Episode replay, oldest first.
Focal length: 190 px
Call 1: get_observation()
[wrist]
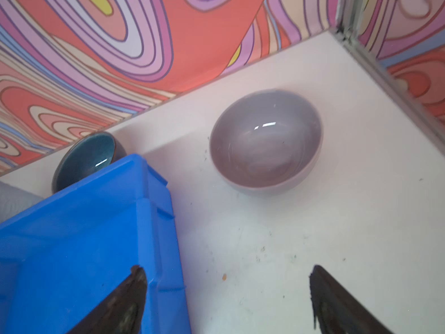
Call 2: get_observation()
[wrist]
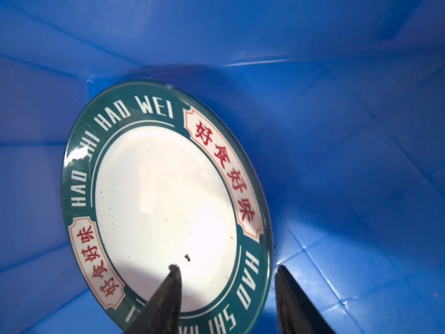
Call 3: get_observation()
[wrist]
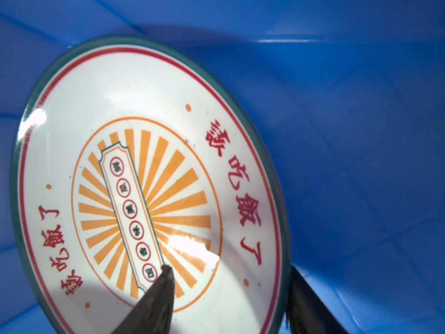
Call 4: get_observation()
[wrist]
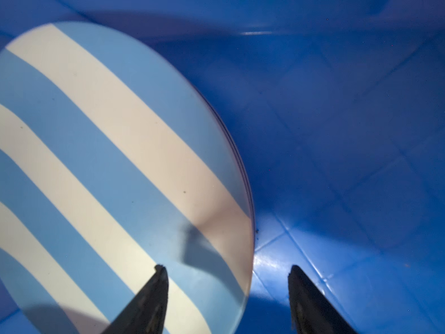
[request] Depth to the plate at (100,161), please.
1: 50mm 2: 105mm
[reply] 2: 105mm
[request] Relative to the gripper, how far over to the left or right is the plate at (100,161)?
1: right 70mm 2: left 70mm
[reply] 2: left 70mm
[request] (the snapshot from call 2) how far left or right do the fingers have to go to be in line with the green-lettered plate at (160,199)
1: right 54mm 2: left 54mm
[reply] 2: left 54mm
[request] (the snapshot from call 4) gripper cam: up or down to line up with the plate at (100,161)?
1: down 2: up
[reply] 2: up
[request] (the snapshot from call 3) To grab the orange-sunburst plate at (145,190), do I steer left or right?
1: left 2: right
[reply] 1: left
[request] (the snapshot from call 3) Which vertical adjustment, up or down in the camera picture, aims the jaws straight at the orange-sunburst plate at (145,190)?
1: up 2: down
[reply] 1: up
